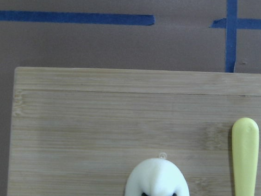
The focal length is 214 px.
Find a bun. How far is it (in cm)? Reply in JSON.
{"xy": [157, 179], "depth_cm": 15.1}
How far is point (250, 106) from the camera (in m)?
0.178
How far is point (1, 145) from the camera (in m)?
0.191
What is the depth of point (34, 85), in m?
0.180
